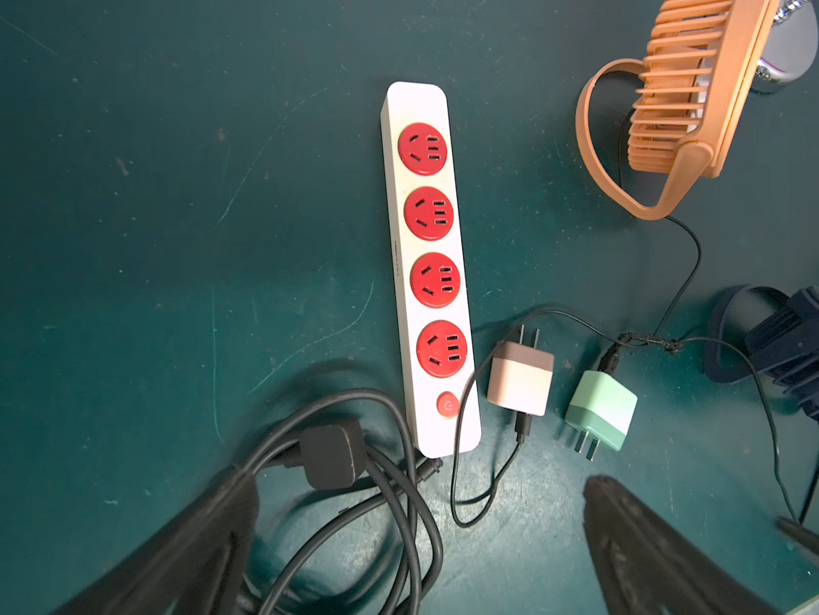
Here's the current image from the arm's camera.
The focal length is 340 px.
in-plane offset from the tool axis to the orange desk fan (m; use signs: + is left and up): [-0.18, 0.10]
left or right from the fingertips to the pink plug near column 520, row 380: right
the cream power strip ahead of fingertips along the tool axis (m): 0.16
sideways offset of the green plug near column 601, row 410 from fingertips (m; count left as positive): -0.14
forward end effector travel left to the pink plug near column 520, row 380 (m): 0.14
gripper approach offset of the orange desk fan (m): 0.21
